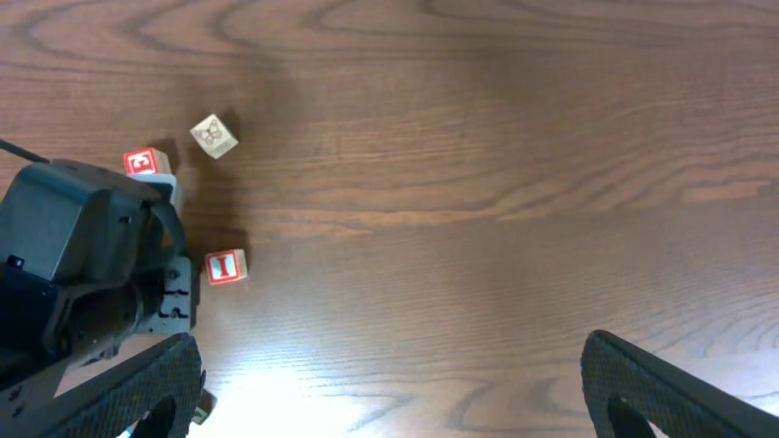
(1) Left or right: which way must the jaws travel to line up with the cube at (144,159)?
Solution: left
(2) Left or right: which way must the jaws travel to line up with the block at (214,139)?
Solution: left
(3) How far should the end effector advance along its axis to be level with the cube at (144,159)?
Solution: ~30.7 centimetres
